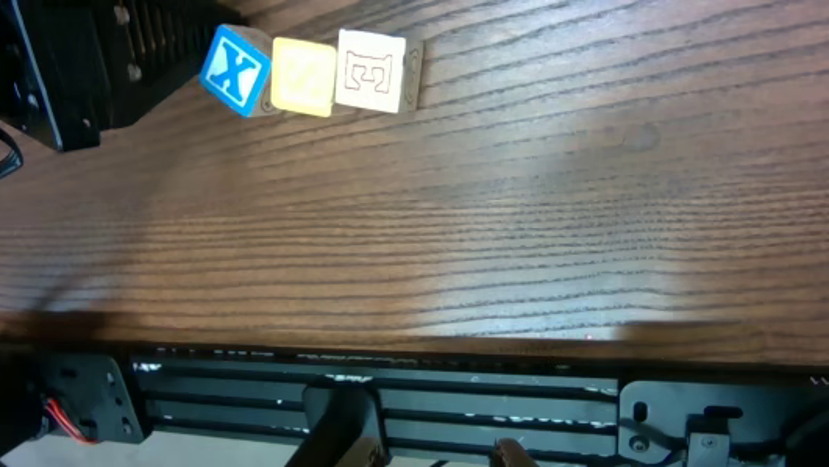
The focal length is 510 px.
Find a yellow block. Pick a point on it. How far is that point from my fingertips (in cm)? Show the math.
Where the fingertips would meet: pixel (433, 465), depth: about 9.5 cm
Yellow block: pixel (305, 60), depth: about 21.9 cm
Forward = object depth - fingertip depth = 21.9 - 9.5 = 12.4 cm
Right of the fingertips: about -5.6 cm
Down from the fingertips: about -13.0 cm
Straight-line distance = sqrt(forward^2 + right^2 + down^2) = sqrt(12.4^2 + (-5.6)^2 + (-13.0)^2) = 18.8 cm
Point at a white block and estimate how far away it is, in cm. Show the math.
Pixel: (378, 83)
Edge pixels: (374, 109), (382, 34)
Apparent size = sqrt((382 - 374)^2 + (109 - 34)^2) = 75 px
Real size: about 3.0 cm
Distance = focal length * real size / apparent size = 510 * 3.0 / 75 = 20.4 cm
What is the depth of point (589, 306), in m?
0.257
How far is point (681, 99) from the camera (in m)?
0.214
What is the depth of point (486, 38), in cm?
22.5
